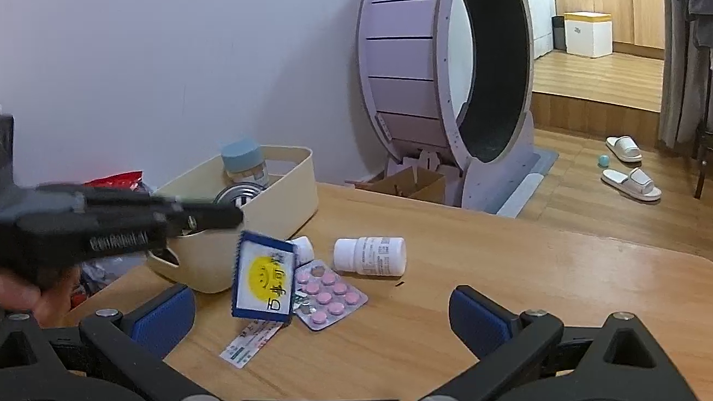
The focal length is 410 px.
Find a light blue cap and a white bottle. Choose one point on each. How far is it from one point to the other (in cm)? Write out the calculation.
Light blue cap: at (242, 159), depth ≈ 46.1 cm
White bottle: at (370, 256), depth ≈ 33.5 cm
Difference across the image ≈ 15.9 cm
Depth difference = 46.1 - 33.5 = 12.6 cm
Distance = √(difference across the image² + depth difference²) = √(15.9² + 12.6²) = 20.3 cm
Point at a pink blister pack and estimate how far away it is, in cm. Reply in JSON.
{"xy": [330, 301], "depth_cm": 33.0}
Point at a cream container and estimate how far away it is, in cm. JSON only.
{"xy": [289, 178], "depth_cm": 40.9}
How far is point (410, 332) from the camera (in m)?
0.29
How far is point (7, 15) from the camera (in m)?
0.60
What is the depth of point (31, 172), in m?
0.73
